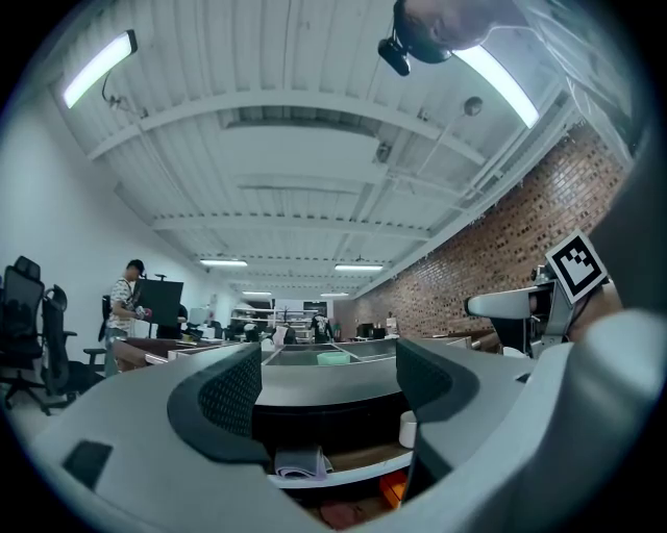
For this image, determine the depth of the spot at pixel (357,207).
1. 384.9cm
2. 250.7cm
2
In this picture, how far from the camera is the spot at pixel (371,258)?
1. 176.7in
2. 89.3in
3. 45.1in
1
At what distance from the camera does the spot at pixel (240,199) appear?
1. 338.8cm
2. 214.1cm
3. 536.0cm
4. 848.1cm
2
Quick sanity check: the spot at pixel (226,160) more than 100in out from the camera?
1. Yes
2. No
2
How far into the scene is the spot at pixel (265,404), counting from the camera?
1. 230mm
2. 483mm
1
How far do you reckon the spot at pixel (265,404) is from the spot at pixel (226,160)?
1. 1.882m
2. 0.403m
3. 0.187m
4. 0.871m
1
